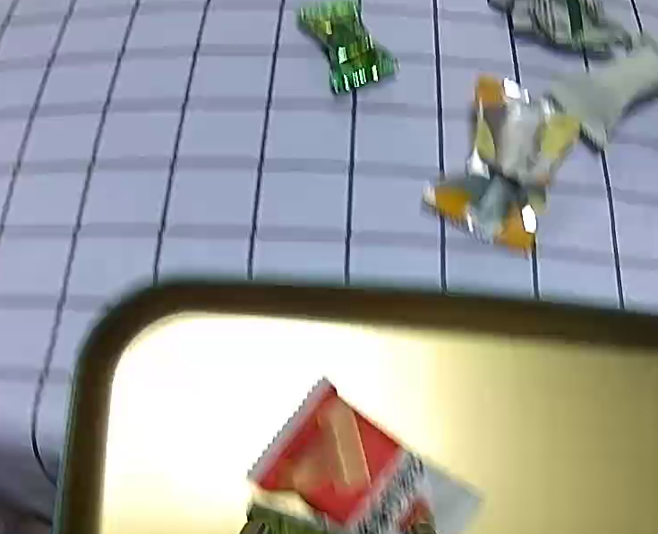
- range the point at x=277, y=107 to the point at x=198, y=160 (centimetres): 5
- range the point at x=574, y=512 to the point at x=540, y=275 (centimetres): 10
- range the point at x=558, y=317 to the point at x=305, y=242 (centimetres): 11
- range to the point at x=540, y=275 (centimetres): 28
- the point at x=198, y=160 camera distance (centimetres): 31
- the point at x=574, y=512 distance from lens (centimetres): 23
